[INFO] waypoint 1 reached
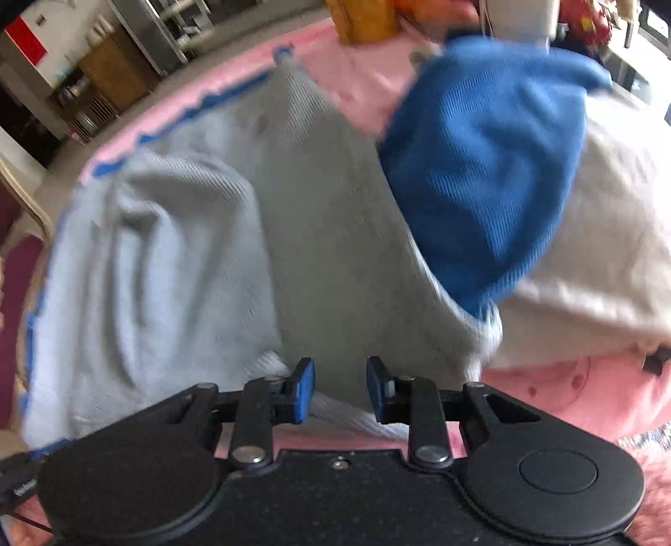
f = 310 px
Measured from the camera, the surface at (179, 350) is 197 mm away.
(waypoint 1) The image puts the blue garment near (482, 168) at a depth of 138 mm.
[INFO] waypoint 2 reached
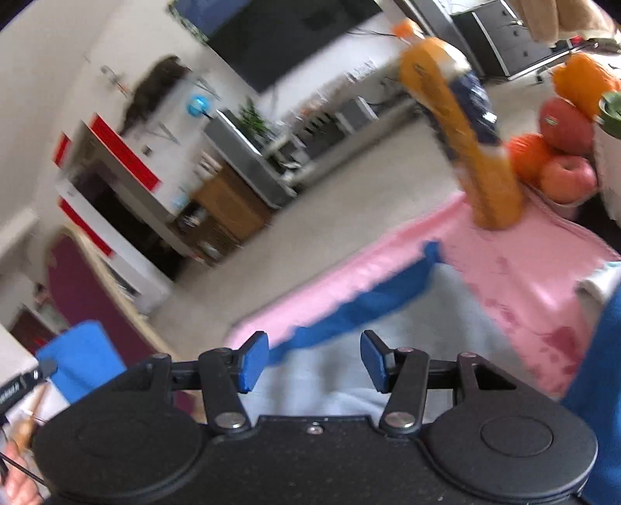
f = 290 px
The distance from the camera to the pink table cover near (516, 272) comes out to 275 mm.
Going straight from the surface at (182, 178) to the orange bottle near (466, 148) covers 2722 mm.
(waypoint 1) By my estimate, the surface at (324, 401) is 156 mm from the camera.
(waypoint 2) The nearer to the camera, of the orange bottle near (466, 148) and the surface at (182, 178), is the orange bottle near (466, 148).
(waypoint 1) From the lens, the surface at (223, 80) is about 382 mm away.
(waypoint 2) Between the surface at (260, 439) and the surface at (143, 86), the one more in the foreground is the surface at (260, 439).
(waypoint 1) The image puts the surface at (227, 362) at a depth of 186 mm.
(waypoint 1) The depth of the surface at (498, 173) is 137 mm.
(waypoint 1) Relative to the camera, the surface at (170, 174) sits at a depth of 240 mm.
